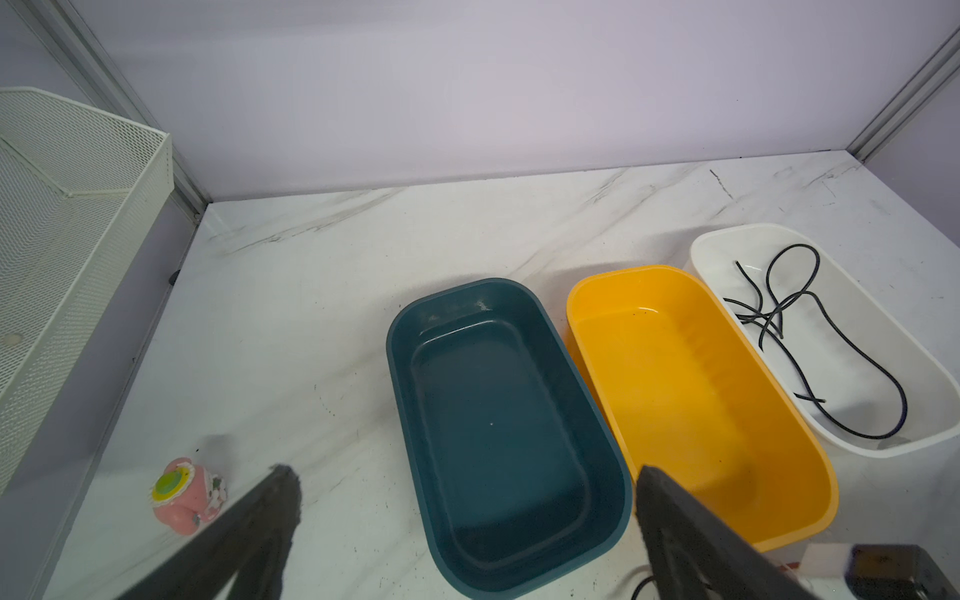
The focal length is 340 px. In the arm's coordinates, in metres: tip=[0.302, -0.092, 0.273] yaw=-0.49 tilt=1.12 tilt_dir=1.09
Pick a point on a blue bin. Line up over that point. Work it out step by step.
Blue bin: at (499, 415)
Spot straight below the gripper: (470, 547)
Error right in the picture ≈ 0.030 m
Error up in the picture ≈ 0.105 m
Picture right, in the arm's axes = (cos(yaw), sin(yaw)) = (cos(-0.49), sin(-0.49)) = (0.882, -0.471)
Picture up, in the arm's axes = (-sin(yaw), cos(yaw)) = (0.471, 0.882)
Move = error right × picture right + error up × picture up = 0.030 × (0.882, -0.471) + 0.105 × (0.471, 0.882) = (0.076, 0.078) m
New position = tip + move = (0.302, -0.092) + (0.076, 0.078) = (0.378, -0.014) m
Length of the move = √(0.076² + 0.078²) = 0.109 m
Already lined up (within 0.02 m)? 0.109 ≥ 0.02, so no
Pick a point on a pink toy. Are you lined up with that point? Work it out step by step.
Pink toy: at (184, 494)
Spot straight below the gripper: (470, 547)
Error right in the picture ≈ -0.228 m
Error up in the picture ≈ 0.032 m
Picture right, in the arm's axes = (cos(yaw), sin(yaw)) = (cos(-0.49), sin(-0.49)) = (0.882, -0.471)
Picture up, in the arm's axes = (-sin(yaw), cos(yaw)) = (0.471, 0.882)
Move = error right × picture right + error up × picture up = -0.228 × (0.882, -0.471) + 0.032 × (0.471, 0.882) = (-0.186, 0.136) m
New position = tip + move = (0.302, -0.092) + (-0.186, 0.136) = (0.116, 0.044) m
Length of the move = √((-0.186)² + 0.136²) = 0.230 m
Lined up (within 0.02 m)? 0.230 ≥ 0.02, so no
